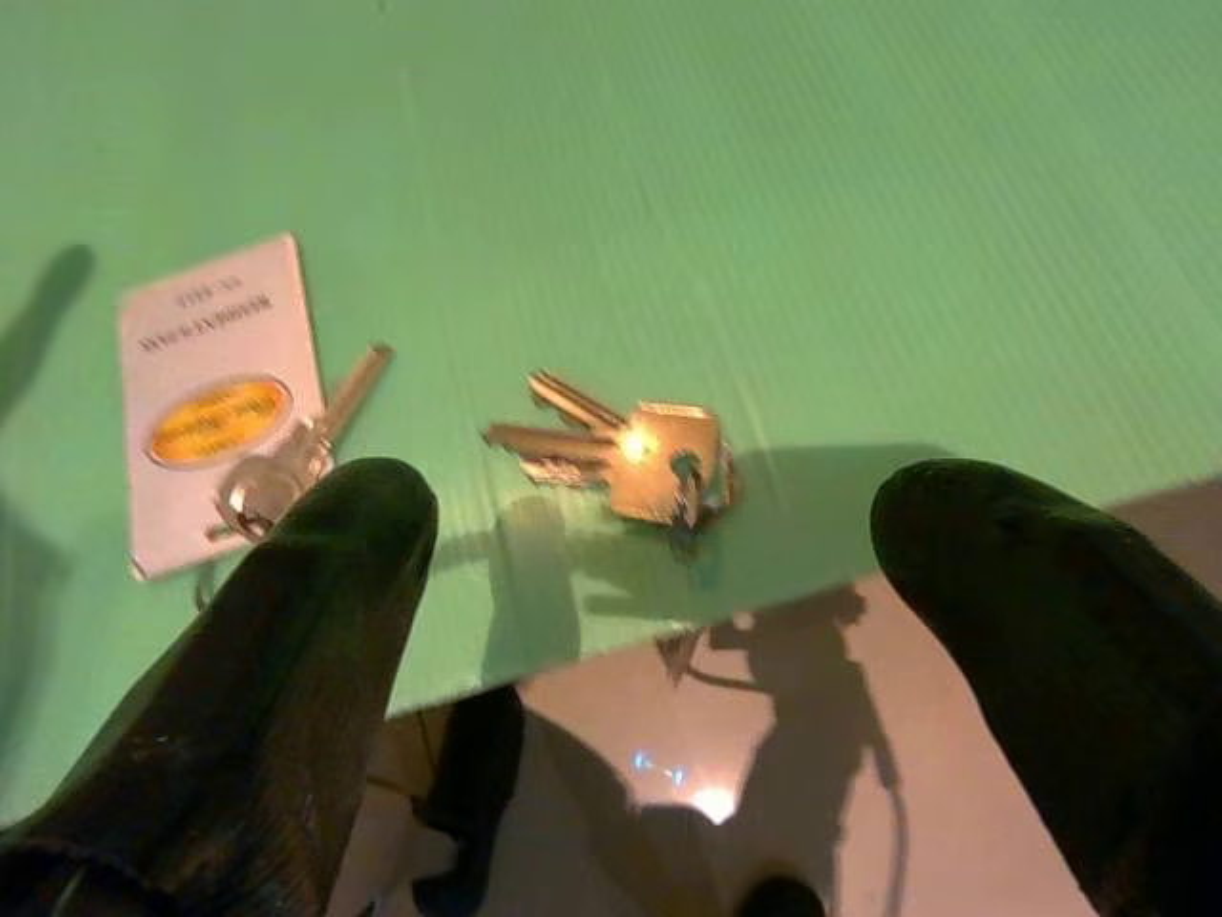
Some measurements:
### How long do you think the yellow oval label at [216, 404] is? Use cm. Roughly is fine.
Estimated 4 centimeters.

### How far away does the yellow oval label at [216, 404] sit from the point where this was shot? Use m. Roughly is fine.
Roughly 0.19 meters.

